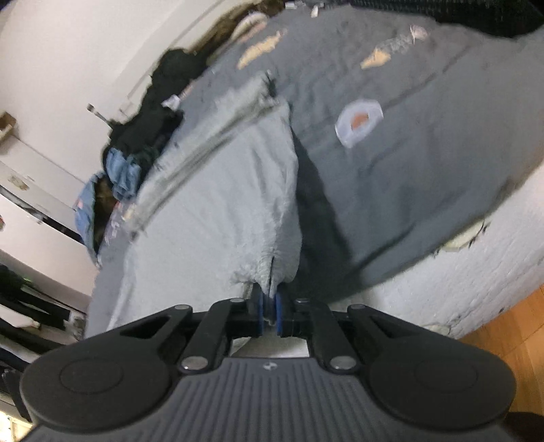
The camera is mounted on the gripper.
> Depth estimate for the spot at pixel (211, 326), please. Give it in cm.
7.5 cm
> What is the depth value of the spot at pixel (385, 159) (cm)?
21.2 cm
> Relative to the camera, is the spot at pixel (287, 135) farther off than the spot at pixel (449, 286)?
yes
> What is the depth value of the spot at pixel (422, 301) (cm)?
15.9 cm
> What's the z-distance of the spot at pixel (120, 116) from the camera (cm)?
171.8 cm
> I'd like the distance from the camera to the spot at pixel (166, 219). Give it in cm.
47.1 cm
